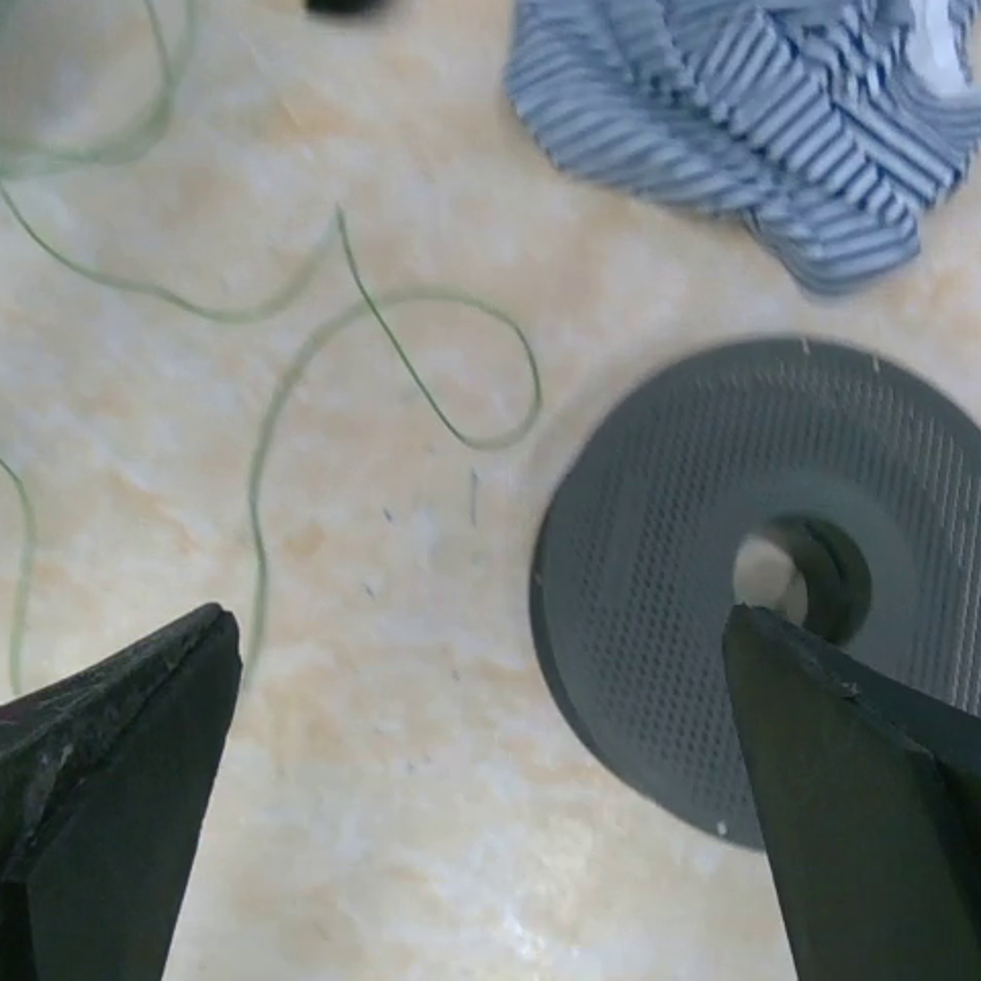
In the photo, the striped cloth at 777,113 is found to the right of the gripper.
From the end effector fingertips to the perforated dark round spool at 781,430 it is 23.2 cm.
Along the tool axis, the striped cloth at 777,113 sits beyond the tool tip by 30.5 cm.
